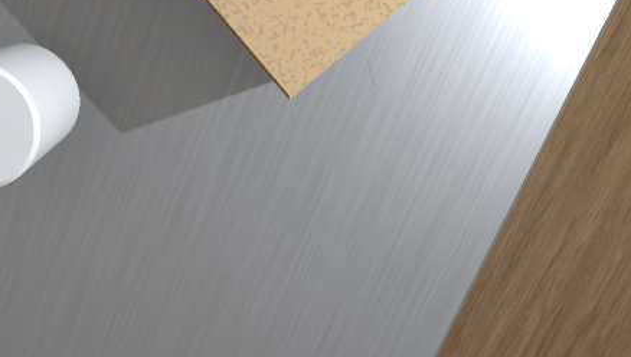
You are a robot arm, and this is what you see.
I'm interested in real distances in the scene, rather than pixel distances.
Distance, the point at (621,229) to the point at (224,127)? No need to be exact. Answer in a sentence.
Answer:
It comes to 44 in.
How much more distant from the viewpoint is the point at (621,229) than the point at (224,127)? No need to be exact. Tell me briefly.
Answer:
About 39 in further away.
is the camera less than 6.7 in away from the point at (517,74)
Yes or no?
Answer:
no
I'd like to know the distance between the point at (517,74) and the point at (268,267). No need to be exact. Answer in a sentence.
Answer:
It's about 4 in.
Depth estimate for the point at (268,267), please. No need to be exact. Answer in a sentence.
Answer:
The depth is 10 in.
